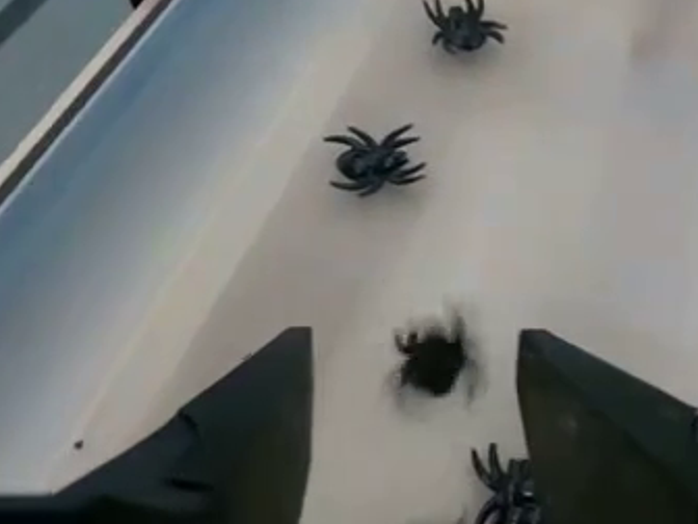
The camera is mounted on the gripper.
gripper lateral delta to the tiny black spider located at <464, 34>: Right: 28mm.
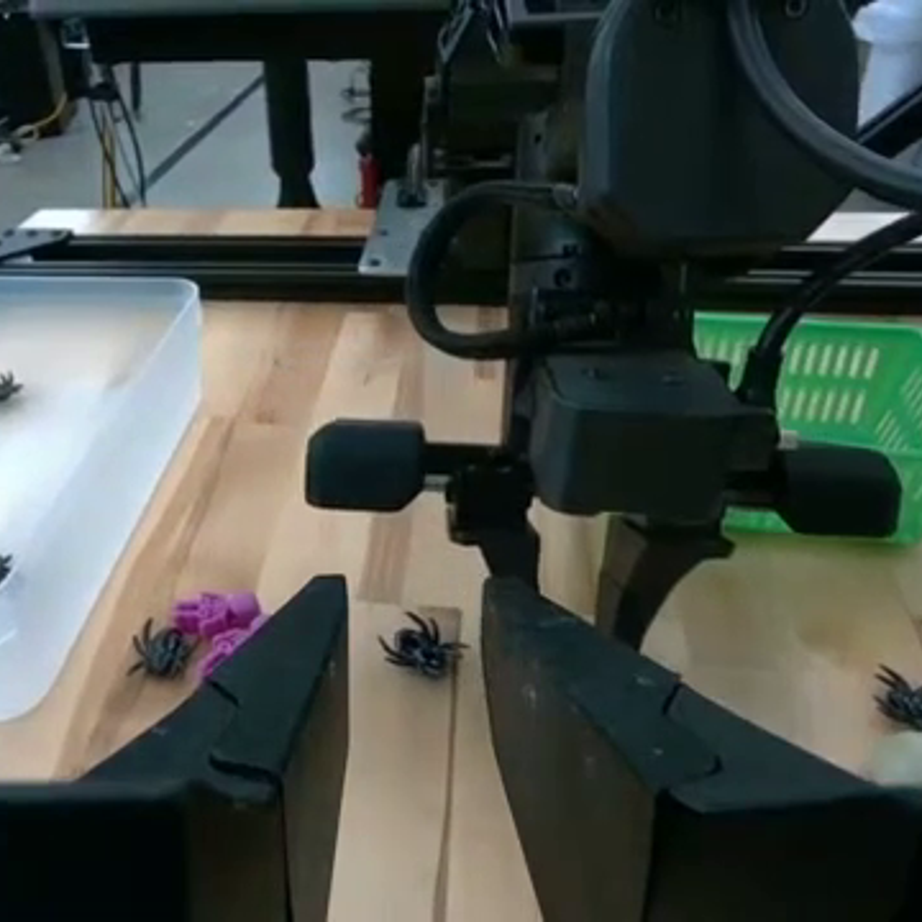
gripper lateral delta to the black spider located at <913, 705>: Right: 189mm.
